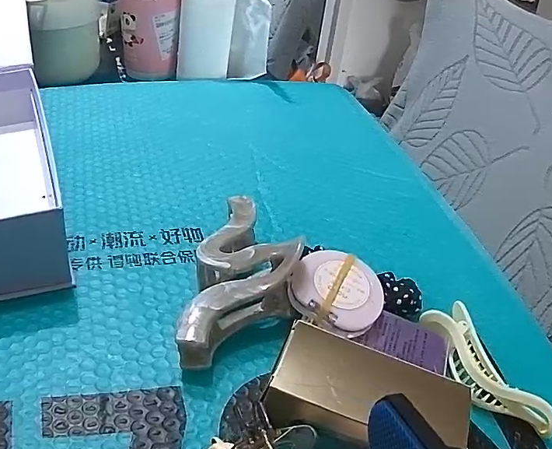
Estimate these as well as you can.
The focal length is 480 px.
Estimate how far from the lens the teal mat at column 139, row 166 is. (Unit: centimetres) Answer: 37.3 cm
Estimate how far from the lens the pale yellow clip at column 489, row 376 is. (Unit: centimetres) Answer: 25.1 cm
Estimate how far from the lens the grey chair at column 551, row 166 is. (Unit: centimetres) Answer: 41.0 cm
Estimate how far from the lens the paper roll at column 209, row 29 is. (Unit: centimetres) Answer: 49.6 cm
